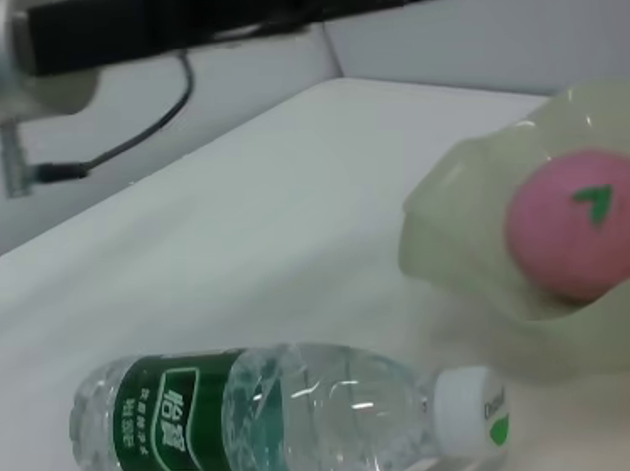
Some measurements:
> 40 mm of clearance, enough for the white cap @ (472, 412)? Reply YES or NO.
YES
